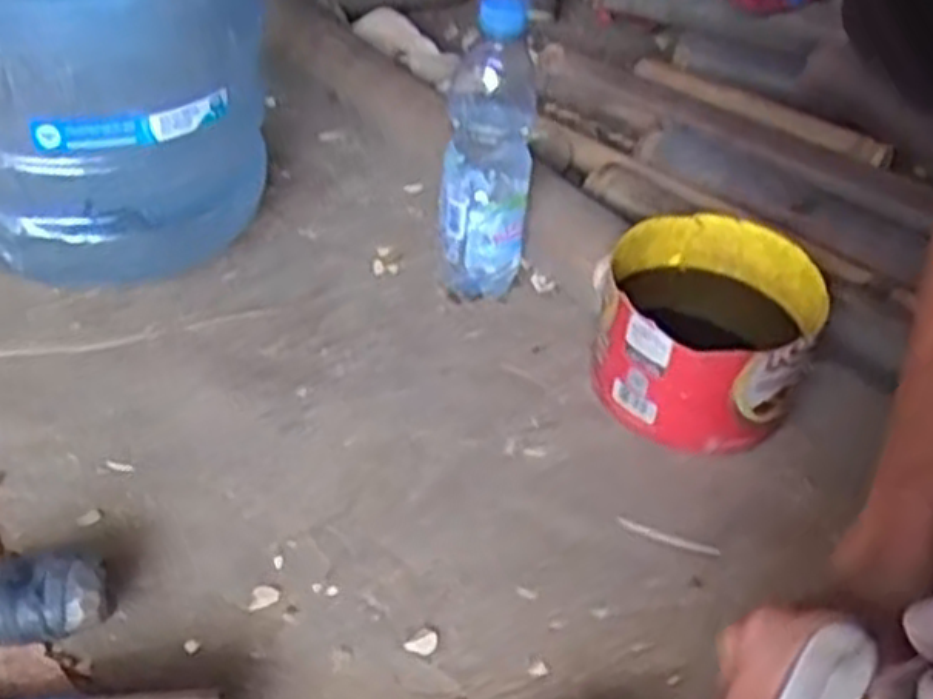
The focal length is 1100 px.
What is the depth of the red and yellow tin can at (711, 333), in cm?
79.7
